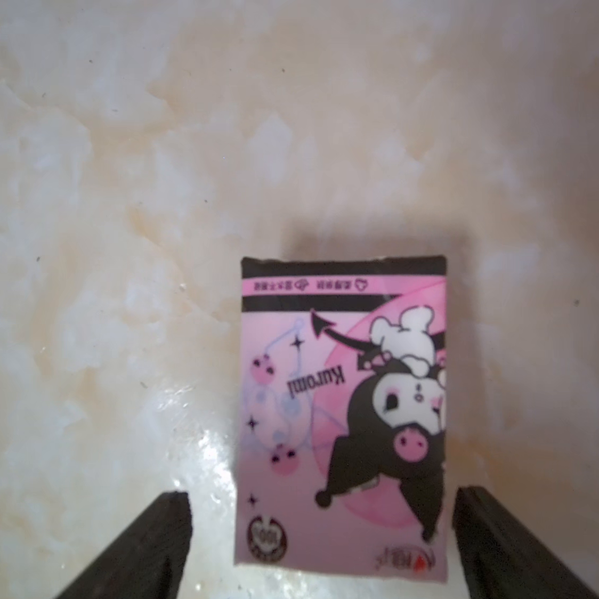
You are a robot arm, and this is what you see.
If you cut the picture in two and binned the half without the black cartoon character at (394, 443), which half, left or right, did you bin?
[A] right [B] left
=> B
If you counted objects on each side of the photo's vertical midline, which side's count, right or left, would include the black cartoon character?
[A] left [B] right
=> B
